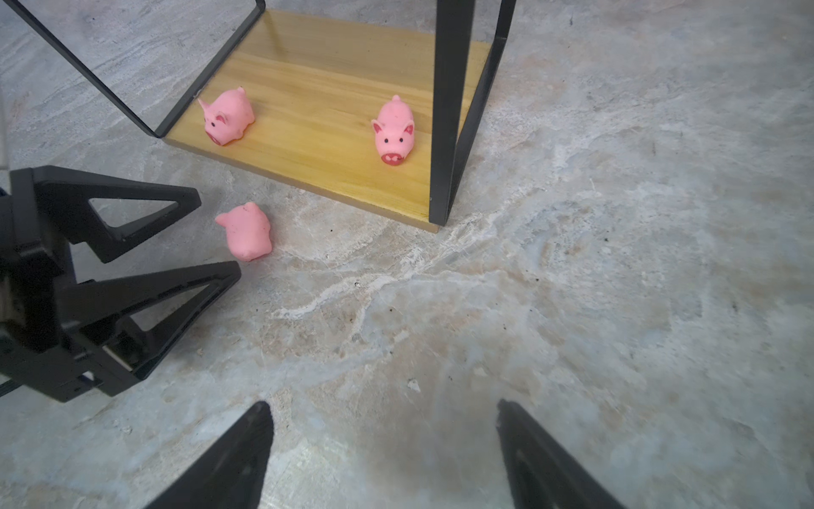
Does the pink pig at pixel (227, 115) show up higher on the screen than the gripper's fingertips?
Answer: Yes.
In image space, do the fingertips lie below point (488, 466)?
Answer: No.
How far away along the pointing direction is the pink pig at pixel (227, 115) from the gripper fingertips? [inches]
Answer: About 8.2in along the axis.
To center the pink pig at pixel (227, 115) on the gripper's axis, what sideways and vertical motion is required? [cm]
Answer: The in-plane displacement from the gripper axis to the pink pig at pixel (227, 115) amounts to 13.2cm left and 7.7cm up.
